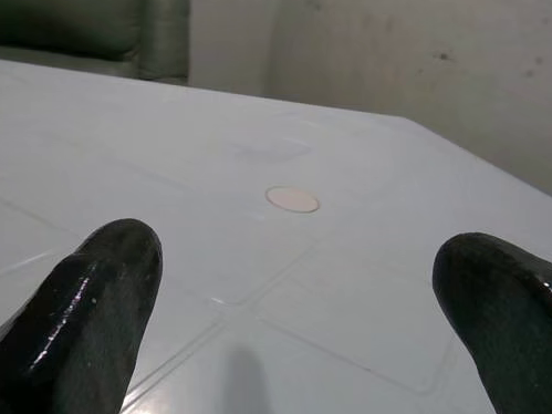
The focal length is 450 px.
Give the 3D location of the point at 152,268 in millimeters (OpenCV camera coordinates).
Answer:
(-27, 13, 96)

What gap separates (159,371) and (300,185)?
0.265 m

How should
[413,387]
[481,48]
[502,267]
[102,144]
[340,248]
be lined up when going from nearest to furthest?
[502,267] < [413,387] < [340,248] < [102,144] < [481,48]

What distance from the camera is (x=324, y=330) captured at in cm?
25.2

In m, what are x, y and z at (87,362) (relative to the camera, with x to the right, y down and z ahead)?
(-0.027, 0.022, 0.064)

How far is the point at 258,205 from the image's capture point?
380 millimetres

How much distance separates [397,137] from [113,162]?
20.13 inches

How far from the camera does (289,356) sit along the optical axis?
22.8cm

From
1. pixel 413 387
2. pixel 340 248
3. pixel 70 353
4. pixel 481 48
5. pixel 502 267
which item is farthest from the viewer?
pixel 481 48

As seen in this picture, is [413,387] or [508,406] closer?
[508,406]

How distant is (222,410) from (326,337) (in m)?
0.077

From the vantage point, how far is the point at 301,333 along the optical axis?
246 millimetres

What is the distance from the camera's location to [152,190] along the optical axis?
0.362 meters

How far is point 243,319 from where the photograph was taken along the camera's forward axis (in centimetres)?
24.6

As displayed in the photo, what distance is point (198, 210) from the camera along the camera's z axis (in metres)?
0.347

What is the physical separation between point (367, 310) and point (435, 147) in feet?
1.849

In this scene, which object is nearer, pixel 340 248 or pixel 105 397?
pixel 105 397

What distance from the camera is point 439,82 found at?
0.920 meters

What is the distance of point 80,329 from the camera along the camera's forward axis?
0.203ft

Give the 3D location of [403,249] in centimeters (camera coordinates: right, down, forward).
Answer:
(10.2, 3.4, 36.1)

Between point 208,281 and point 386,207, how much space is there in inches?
8.83

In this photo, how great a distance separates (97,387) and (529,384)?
0.223ft

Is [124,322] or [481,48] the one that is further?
[481,48]
